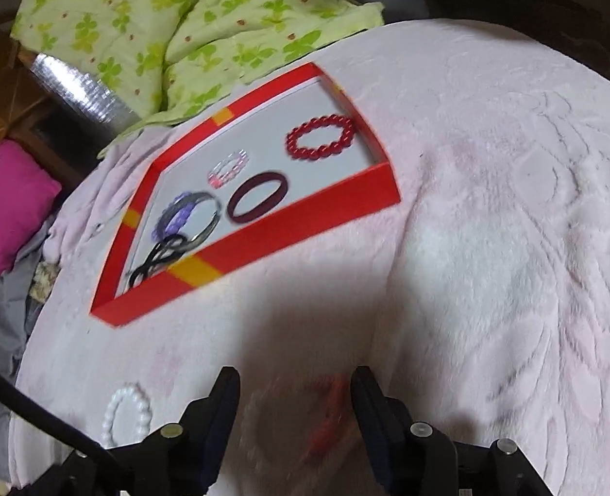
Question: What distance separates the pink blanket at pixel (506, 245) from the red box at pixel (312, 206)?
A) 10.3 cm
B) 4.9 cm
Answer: A)

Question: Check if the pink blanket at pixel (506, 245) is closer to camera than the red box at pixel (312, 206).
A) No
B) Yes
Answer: B)

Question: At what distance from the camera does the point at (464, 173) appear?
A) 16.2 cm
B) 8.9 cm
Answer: A)

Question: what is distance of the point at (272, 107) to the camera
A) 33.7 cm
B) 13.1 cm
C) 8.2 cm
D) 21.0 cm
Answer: A)

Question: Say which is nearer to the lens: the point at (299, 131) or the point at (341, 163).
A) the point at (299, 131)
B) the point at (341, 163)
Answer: B)

